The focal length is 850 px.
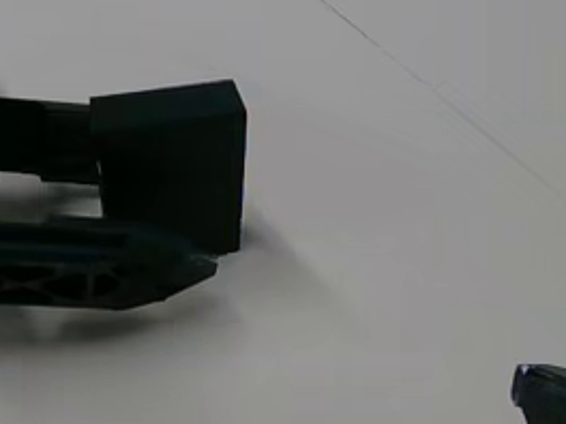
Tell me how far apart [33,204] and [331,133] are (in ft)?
0.40

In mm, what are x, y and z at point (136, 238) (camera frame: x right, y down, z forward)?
(-41, 8, 236)

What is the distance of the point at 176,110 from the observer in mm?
251

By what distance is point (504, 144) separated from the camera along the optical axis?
352mm

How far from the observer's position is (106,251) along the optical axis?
0.762 ft

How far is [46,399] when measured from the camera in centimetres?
22.9

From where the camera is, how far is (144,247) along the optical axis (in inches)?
9.27

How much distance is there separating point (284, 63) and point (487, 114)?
0.09 metres

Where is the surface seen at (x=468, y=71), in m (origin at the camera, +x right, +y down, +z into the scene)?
(0.079, -0.060, 0.399)

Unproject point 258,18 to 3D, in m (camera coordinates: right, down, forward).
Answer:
(-0.014, -0.095, 0.435)

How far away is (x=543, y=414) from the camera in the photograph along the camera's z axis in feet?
0.33

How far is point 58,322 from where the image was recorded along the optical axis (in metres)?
0.25

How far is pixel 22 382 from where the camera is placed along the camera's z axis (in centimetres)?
23.3

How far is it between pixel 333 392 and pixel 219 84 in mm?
98

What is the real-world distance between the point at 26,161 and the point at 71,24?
16.7cm

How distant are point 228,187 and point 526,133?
14.8cm

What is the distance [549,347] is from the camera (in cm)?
26.4

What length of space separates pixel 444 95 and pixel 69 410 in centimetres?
22.5
